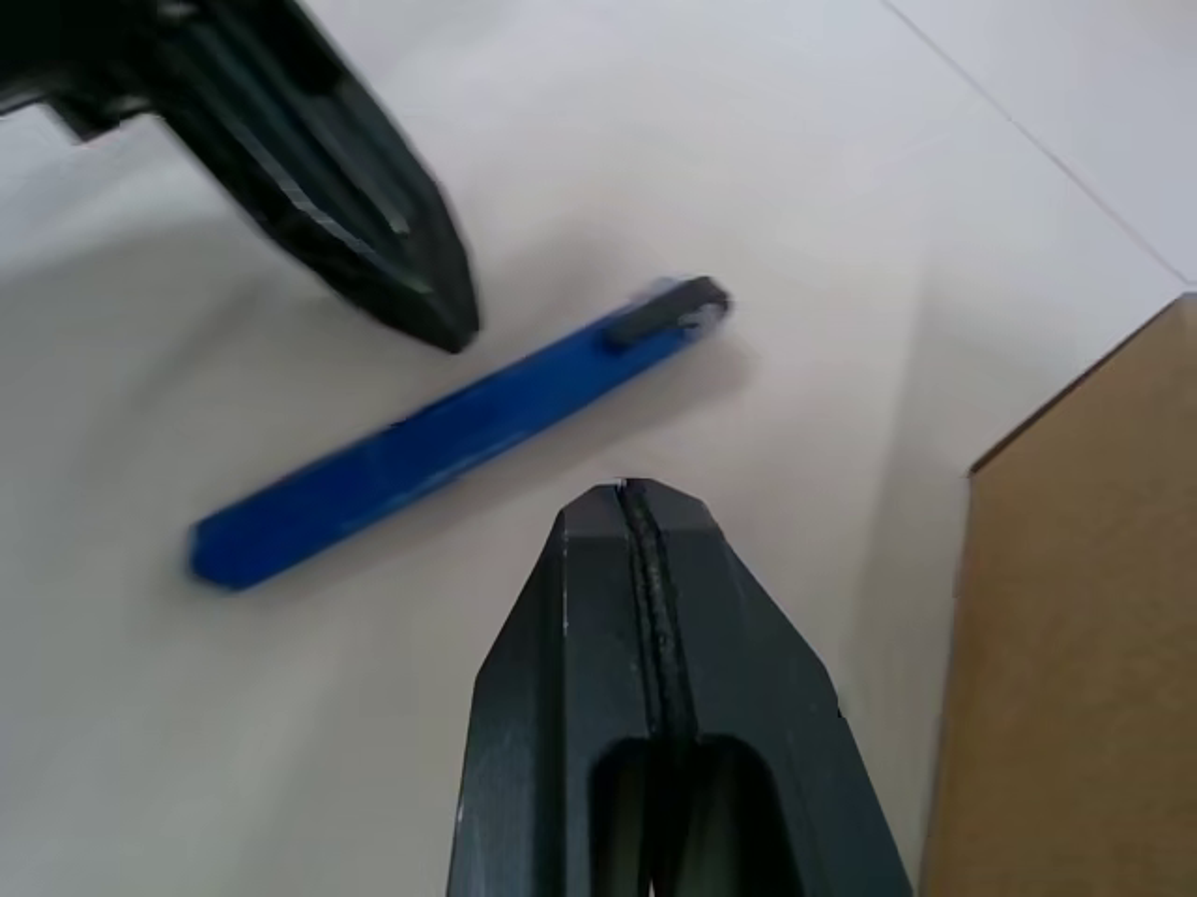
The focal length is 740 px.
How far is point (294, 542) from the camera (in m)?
0.13
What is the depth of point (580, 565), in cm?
7.1
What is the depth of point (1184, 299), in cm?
14.0
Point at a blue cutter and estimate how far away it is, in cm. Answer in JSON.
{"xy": [367, 481], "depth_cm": 14.0}
